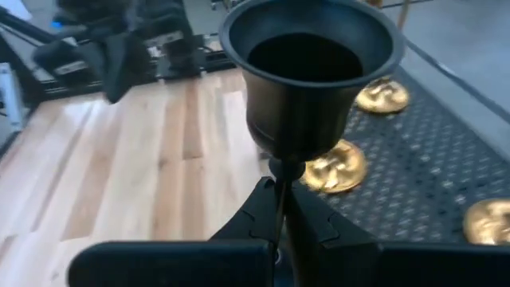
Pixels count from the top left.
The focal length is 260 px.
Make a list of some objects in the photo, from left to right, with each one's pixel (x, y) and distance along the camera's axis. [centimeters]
- shiny gold dish: [343, 167], 23.9 cm
- shiny gold dish: [384, 95], 29.9 cm
- black perforated mat: [426, 167], 24.1 cm
- shiny gold dish: [486, 222], 19.1 cm

